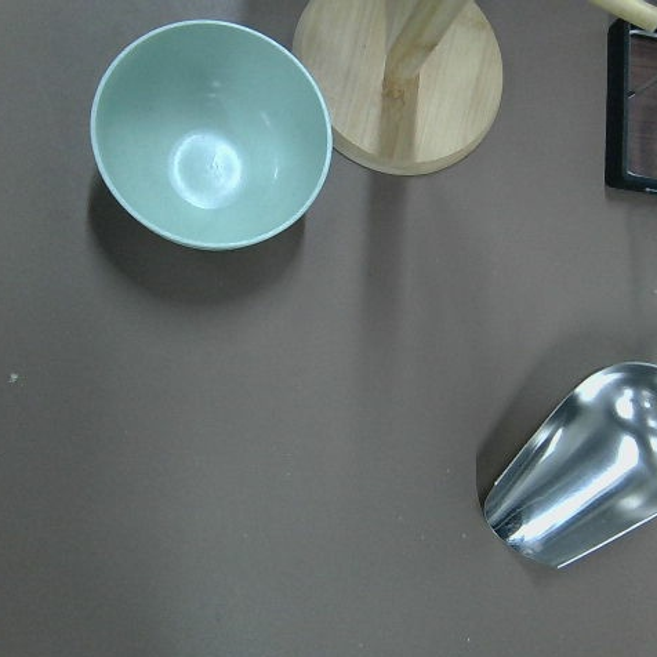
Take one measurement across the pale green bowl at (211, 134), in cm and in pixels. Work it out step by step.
True span ≈ 13.3 cm
Edge pixels: (91, 135), (330, 135)
Apparent span = 330 − 91 = 239 px
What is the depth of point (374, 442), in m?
0.41
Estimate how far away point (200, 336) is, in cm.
39.7
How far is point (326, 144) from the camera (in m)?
0.37
